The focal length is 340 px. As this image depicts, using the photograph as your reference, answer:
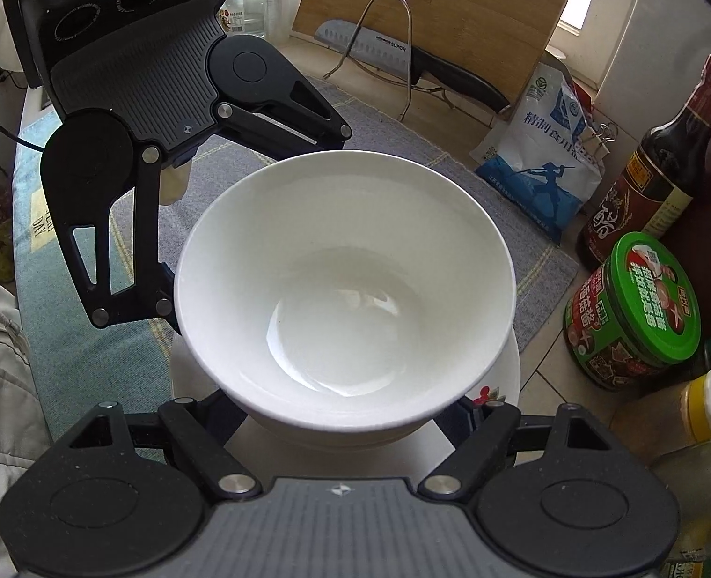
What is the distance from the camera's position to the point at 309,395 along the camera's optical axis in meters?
0.12

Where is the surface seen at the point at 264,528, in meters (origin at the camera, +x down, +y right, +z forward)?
(0.036, -0.013, 0.042)

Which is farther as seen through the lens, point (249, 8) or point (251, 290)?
point (249, 8)

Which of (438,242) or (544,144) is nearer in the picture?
(438,242)

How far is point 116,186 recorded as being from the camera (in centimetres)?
10.8

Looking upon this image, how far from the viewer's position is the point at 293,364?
0.414ft

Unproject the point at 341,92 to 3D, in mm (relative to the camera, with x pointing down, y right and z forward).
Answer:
(-253, -16, 399)

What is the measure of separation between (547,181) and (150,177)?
0.31m

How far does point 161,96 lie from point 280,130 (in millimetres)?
59

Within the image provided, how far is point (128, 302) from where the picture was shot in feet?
0.39

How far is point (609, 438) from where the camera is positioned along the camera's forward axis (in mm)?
64

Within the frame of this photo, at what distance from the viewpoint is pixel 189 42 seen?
0.11 metres

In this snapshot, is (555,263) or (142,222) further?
(555,263)

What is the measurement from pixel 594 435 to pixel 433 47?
400mm

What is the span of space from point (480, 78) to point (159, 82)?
0.31 meters

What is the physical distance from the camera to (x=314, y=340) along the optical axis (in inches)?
5.20

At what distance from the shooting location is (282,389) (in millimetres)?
114

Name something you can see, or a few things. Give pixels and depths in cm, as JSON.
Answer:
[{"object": "cleaver", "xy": [399, 61], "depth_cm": 34.5}]
